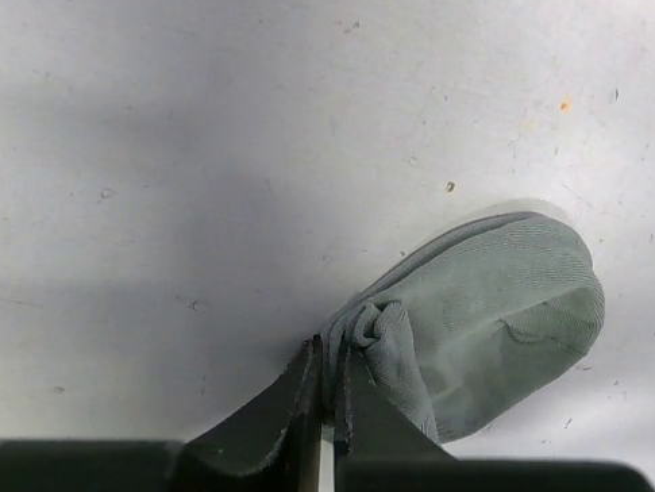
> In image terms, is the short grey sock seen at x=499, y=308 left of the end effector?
Nope
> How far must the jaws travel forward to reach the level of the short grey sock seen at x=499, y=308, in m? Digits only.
0.018
